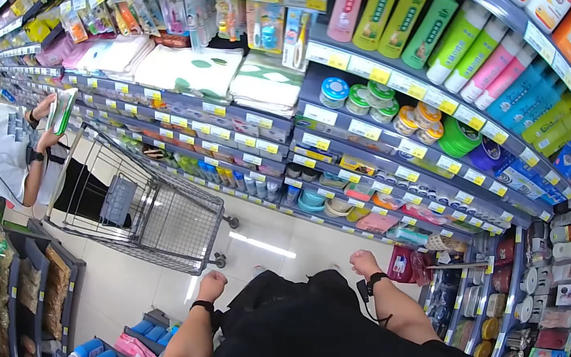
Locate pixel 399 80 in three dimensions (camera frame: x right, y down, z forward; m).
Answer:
(0.224, -0.191, 0.418)

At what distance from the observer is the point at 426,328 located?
364 millimetres

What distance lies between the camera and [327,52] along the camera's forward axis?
425 mm

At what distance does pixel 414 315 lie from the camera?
42.7cm

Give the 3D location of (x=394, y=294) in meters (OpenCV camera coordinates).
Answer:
(0.274, 0.292, 0.526)

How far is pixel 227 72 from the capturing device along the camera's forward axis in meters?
0.68

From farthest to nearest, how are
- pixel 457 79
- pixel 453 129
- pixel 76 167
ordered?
pixel 76 167, pixel 453 129, pixel 457 79

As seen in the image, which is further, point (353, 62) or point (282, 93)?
point (282, 93)

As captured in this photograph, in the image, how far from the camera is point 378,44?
39.8cm

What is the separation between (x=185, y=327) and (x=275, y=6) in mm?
764

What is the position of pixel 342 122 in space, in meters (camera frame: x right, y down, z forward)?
(0.151, -0.147, 0.622)

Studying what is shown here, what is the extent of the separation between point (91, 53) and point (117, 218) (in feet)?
2.56

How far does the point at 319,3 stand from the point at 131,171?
1.21 meters

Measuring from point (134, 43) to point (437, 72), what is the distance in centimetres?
94.7

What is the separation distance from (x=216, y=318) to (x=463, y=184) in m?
0.93

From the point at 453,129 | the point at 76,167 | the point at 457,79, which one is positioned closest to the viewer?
the point at 457,79

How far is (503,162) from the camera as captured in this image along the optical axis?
0.55 m

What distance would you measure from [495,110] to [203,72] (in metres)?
0.80

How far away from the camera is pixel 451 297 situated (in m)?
1.23

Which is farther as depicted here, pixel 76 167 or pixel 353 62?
pixel 76 167

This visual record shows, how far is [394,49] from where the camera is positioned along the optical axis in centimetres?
39.2

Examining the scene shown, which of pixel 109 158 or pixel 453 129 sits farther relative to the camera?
pixel 109 158

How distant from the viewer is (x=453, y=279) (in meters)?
1.34
